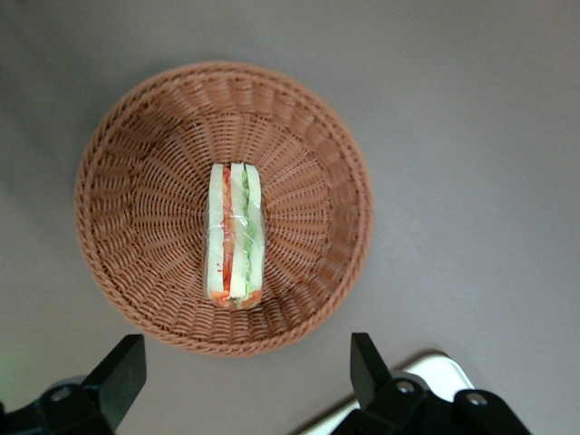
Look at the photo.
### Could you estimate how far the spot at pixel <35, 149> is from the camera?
37.8 cm

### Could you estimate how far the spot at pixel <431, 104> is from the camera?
38.3 cm

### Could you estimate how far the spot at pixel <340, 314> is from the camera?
42.5 cm

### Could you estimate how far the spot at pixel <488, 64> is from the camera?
37.6 cm

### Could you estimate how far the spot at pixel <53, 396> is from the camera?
10.1 cm

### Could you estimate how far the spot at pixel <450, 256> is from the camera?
41.6 cm

